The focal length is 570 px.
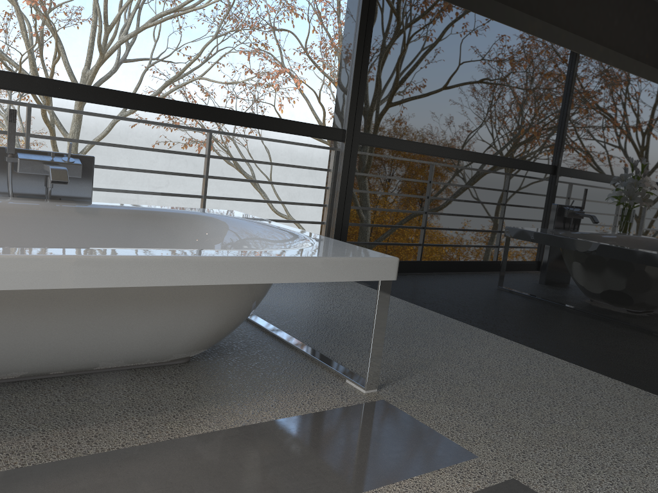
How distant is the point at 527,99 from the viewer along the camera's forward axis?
298 centimetres

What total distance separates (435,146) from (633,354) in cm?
162

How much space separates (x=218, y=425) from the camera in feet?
5.54

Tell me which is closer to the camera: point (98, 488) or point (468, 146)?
point (98, 488)

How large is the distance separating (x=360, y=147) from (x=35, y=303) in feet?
9.36

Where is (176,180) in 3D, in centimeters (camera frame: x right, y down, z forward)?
(-136, -54, 509)

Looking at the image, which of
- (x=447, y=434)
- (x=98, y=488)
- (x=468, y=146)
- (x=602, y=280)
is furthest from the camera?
(x=468, y=146)

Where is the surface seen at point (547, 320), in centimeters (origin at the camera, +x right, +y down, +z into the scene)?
(110, 40, 287)

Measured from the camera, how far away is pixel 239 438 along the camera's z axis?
1630 mm

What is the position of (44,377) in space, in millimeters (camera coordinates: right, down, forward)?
(-931, 449, 1866)

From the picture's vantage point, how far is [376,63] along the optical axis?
13.1ft

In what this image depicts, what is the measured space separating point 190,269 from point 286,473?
1.97 feet

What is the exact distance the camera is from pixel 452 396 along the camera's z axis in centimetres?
214

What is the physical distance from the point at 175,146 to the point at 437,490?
420 cm

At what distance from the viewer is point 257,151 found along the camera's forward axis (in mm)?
5622

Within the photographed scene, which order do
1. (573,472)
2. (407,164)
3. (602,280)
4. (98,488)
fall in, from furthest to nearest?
(407,164)
(602,280)
(573,472)
(98,488)

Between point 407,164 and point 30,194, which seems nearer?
point 30,194

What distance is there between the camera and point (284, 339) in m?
2.52

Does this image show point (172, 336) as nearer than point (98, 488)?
No

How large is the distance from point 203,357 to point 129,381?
363 mm

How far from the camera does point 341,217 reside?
4.25 metres

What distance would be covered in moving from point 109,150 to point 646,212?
13.0ft

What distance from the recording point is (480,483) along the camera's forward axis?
5.06ft
